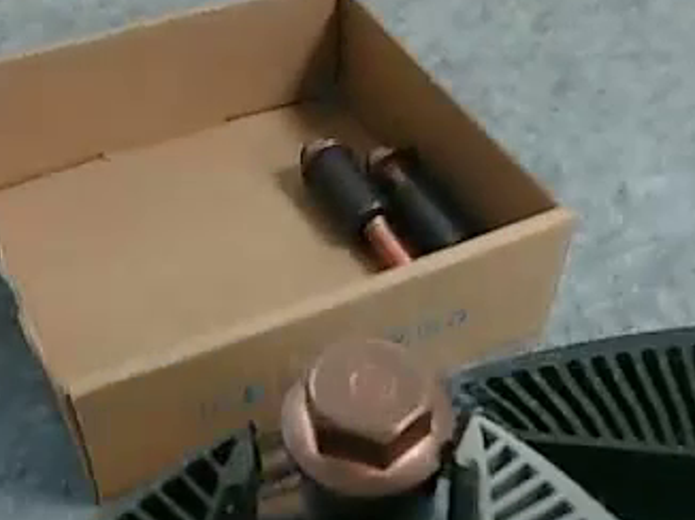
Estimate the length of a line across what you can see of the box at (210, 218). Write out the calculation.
Real span ~ 15.9 cm
Opposite edges: (16, 298), (466, 114)
Span in the image = sqrt((466 - 16)**2 + (298 - 114)**2) = 486 px
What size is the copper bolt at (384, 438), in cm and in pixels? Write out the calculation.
Real span ~ 1.9 cm
Opposite edges: (309, 372), (429, 477)
Span in the image = sqrt((429 - 309)**2 + (477 - 372)**2) = 159 px
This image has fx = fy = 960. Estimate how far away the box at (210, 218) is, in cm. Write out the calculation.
Distance = focal length * real span / span in the image = 960 * 15.9 / 486 = 31.4 cm
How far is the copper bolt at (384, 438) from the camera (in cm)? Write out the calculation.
Distance = focal length * real span / span in the image = 960 * 1.9 / 159 = 11.5 cm
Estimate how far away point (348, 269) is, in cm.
31.4
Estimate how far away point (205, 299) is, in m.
0.306
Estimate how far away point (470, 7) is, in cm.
41.5
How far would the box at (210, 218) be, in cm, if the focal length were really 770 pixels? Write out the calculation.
Distance = focal length * real span / span in the image = 770 * 15.9 / 486 = 25.2 cm
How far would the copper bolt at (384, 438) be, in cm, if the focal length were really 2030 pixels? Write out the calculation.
Distance = focal length * real span / span in the image = 2030 * 1.9 / 159 = 24.3 cm
